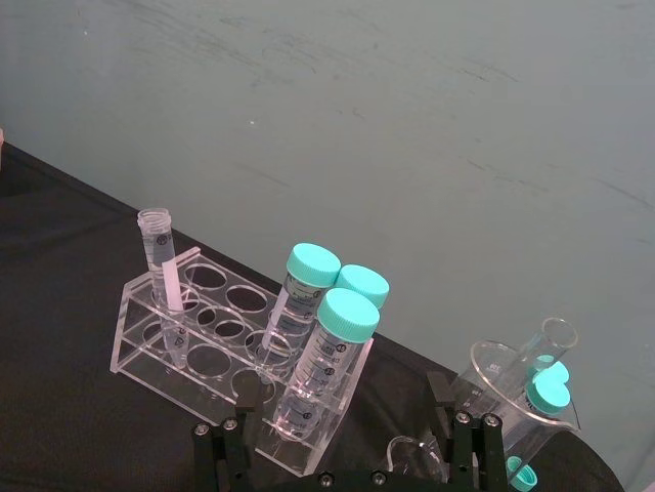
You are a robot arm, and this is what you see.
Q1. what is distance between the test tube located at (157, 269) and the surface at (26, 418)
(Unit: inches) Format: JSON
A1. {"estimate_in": 4.5}

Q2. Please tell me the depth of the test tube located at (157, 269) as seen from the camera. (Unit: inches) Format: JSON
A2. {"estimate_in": 9.7}

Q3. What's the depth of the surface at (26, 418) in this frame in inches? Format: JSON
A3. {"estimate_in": 9.2}

